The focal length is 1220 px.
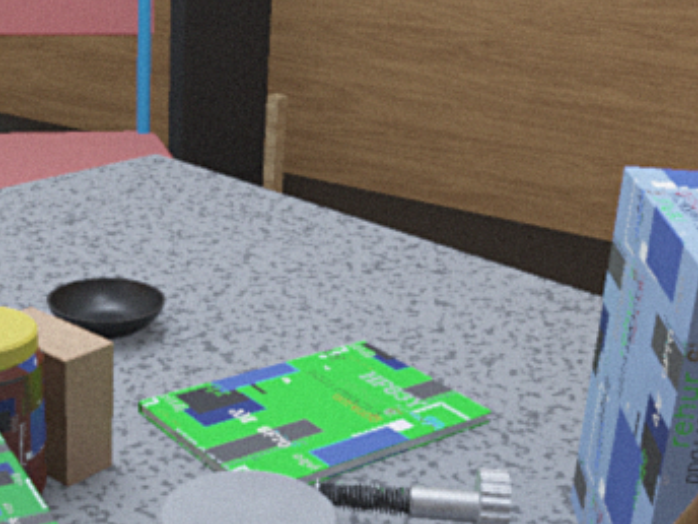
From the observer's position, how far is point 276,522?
540 millimetres

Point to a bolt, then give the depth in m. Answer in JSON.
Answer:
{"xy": [437, 504], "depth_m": 0.739}

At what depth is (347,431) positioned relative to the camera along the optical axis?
0.857m

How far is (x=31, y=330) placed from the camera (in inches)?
28.50

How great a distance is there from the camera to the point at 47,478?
0.784 metres

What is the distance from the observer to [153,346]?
988 mm

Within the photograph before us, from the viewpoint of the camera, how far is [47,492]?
2.519ft

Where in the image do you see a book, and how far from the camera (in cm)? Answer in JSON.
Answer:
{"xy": [313, 415], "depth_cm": 87.6}

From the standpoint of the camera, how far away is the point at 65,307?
40.06 inches
